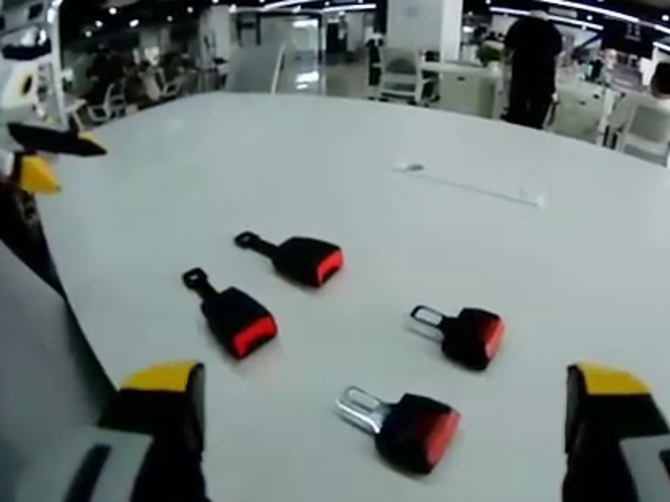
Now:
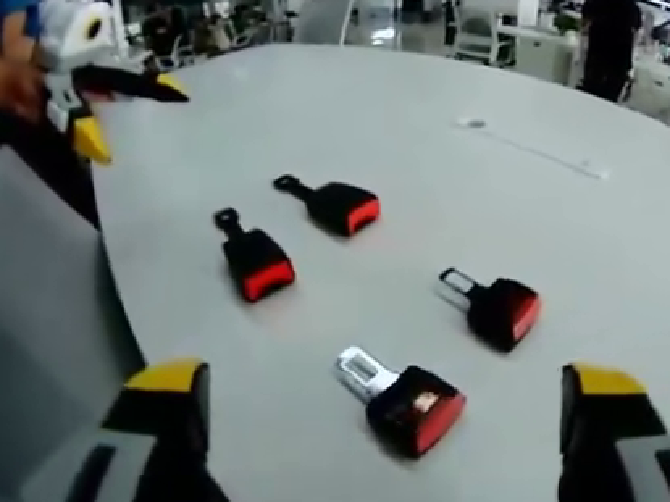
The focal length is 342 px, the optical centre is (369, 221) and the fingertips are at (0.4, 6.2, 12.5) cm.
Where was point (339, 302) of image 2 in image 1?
[323, 349]
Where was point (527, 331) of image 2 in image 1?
[496, 351]
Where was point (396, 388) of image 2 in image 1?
[397, 415]
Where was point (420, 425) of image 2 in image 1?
[427, 443]
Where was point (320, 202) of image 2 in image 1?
[284, 256]
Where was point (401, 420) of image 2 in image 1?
[411, 441]
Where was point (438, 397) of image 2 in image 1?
[438, 417]
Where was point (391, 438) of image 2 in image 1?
[398, 459]
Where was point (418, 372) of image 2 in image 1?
[414, 398]
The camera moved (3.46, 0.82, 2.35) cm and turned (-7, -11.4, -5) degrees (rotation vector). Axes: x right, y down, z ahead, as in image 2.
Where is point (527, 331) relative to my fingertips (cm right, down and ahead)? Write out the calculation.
Match in image 1: (496, 351)
Lens distortion: too large to triangulate
Estimated depth: about 24.8 cm
Right of the camera: about 12.8 cm
Down from the camera: about 9.0 cm
From the fingertips = (right, down, depth) - fingertips = (12.8, 9.0, 24.8) - (0.4, 6.2, 12.5) = (12.4, 2.8, 12.3) cm
Between the fingers? no
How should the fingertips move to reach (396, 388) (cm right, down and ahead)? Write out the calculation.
Match in image 1: (397, 415)
Lens distortion: large, but it mostly cancels out here
Without the rotation = (397, 415) rotated by (7, 11.4, 5) degrees = (449, 373)
Shift in x = 449 - 396 = 53 px
Pixels from centre = 449 - 369 = 80 px
Depth = (focal length * move right - pixels from centre * move ahead) / shift = (342 * 3.46 - 80 * 2.35) / 53 = (1183.32 - 188) / 53 = 995.32 / 53 = 18.8 cm
Right of the camera: about 1.6 cm
Down from the camera: about 10.1 cm
From the fingertips = (right, down, depth) - fingertips = (1.6, 10.1, 18.8) - (0.4, 6.2, 12.5) = (1.2, 3.9, 6.3) cm
Between the fingers? no
